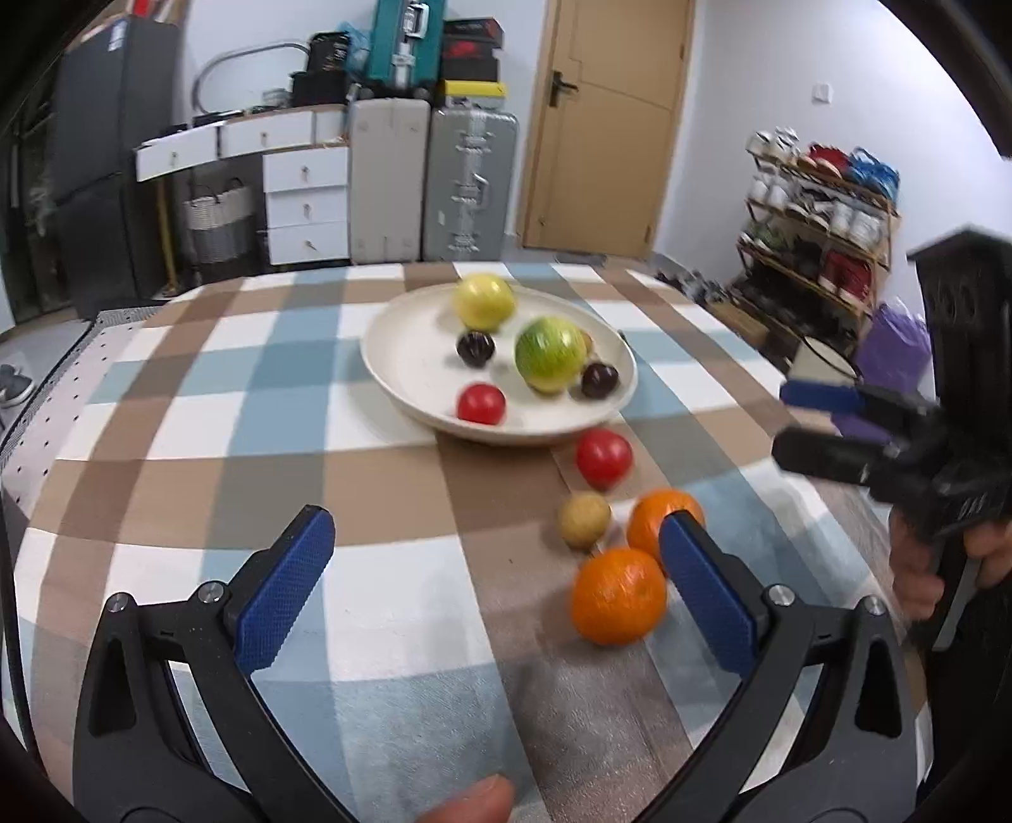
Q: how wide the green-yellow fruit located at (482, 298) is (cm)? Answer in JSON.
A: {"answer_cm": 4.7}
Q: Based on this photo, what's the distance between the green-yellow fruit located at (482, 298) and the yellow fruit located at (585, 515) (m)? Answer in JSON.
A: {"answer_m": 0.192}
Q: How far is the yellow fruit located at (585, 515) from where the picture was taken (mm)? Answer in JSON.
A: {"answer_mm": 168}
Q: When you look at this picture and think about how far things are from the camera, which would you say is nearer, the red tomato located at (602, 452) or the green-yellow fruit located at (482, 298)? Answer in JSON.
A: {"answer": "red tomato"}
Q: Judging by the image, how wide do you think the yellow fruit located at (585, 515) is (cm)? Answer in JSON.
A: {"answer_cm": 2.7}
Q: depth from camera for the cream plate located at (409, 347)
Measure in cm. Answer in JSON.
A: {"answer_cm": 29.4}
